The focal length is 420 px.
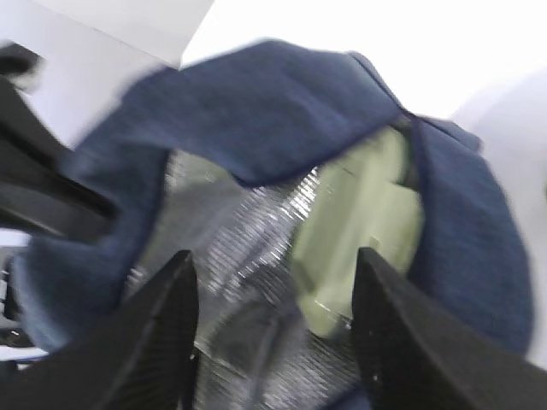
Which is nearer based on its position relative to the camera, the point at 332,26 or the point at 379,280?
the point at 379,280

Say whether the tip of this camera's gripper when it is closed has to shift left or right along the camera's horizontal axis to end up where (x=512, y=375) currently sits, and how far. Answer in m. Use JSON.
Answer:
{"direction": "right", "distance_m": 0.036}

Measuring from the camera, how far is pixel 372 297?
97mm

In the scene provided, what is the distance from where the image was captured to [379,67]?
1.282ft

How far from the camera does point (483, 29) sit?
0.324 metres

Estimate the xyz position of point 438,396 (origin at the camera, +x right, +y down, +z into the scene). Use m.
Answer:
(0.024, 0.031, 0.062)

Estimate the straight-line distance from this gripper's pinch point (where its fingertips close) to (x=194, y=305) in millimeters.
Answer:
23

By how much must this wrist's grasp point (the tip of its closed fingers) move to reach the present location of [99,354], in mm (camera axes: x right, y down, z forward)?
(-28, 2, -51)

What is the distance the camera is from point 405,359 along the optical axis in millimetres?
77

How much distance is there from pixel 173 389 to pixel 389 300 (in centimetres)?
5.4

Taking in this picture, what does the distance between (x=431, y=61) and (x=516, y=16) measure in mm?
67

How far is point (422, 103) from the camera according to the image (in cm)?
35.0

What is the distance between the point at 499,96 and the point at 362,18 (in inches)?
6.66

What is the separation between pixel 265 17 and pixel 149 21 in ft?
1.333

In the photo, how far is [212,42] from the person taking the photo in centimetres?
64.1

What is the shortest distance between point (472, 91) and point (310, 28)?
21.5cm

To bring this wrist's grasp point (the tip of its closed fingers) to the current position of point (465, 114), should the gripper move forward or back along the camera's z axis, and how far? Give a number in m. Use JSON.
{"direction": "forward", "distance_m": 0.200}

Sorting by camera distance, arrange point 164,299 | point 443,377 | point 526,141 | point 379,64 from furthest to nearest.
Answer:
1. point 379,64
2. point 526,141
3. point 164,299
4. point 443,377

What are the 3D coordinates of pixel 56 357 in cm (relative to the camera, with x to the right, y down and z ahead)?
(-3.6, 2.8, 6.9)

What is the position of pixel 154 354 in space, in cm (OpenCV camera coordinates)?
(-2.4, 3.2, 8.3)

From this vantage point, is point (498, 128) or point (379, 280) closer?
point (379, 280)

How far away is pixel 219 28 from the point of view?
63.4 centimetres

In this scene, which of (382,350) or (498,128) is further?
(498,128)

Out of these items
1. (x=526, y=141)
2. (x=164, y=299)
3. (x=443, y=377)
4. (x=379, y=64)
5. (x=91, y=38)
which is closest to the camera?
(x=443, y=377)

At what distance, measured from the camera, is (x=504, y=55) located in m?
0.308

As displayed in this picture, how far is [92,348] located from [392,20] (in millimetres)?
392

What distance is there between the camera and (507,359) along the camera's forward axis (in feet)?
0.223
